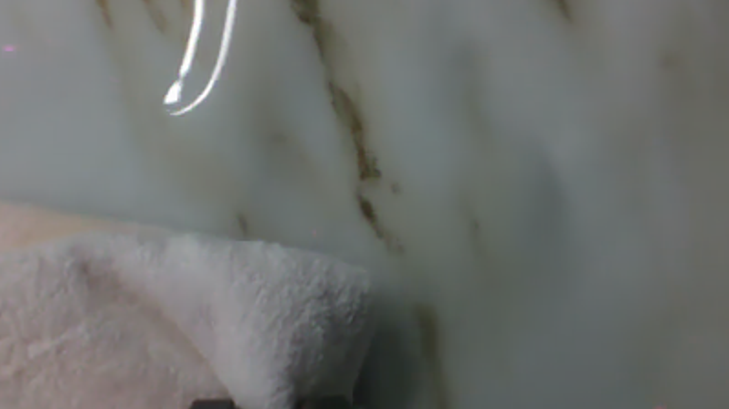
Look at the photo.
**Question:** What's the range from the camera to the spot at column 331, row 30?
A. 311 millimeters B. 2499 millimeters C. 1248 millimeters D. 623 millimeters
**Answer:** A.

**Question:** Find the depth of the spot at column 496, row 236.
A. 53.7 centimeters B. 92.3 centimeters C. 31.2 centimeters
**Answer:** C.

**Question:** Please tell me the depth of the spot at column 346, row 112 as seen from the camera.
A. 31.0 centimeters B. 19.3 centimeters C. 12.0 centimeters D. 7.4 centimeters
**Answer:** A.

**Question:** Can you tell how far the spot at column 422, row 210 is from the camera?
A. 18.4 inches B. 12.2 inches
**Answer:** B.

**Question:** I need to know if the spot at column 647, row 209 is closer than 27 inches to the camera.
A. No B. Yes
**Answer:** B.

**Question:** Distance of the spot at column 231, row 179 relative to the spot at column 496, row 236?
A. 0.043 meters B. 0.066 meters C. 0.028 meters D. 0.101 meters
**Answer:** D.

